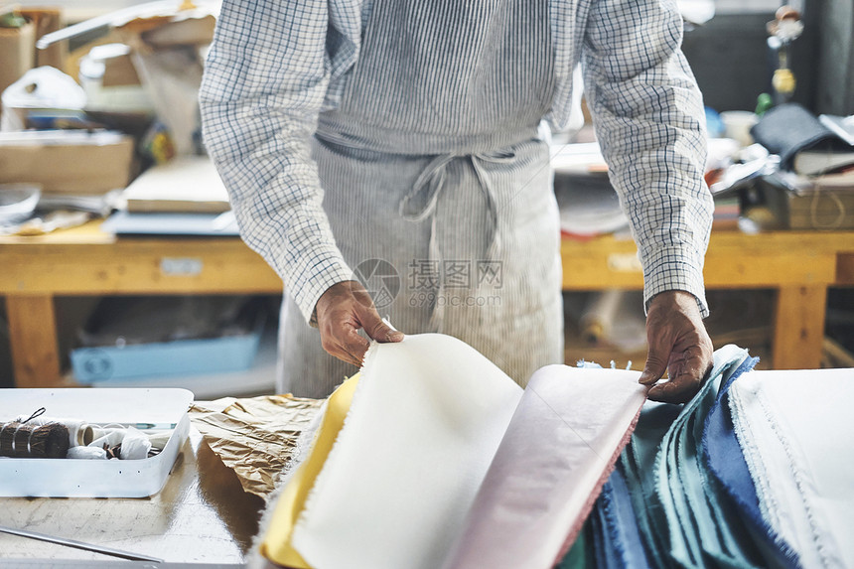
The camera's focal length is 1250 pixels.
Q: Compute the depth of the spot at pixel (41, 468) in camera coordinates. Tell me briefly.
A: Its depth is about 5.7 ft.
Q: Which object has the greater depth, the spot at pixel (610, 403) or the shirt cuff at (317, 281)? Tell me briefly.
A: Looks like the shirt cuff at (317, 281).
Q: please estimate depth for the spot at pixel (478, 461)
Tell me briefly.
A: 5.5 ft from the camera.
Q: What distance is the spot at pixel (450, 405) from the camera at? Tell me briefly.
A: The camera is 5.7 ft from the spot at pixel (450, 405).
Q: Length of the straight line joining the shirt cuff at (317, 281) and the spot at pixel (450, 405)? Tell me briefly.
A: My estimate is 1.2 ft.
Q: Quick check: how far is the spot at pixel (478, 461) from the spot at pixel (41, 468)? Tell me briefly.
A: Roughly 2.0 ft.
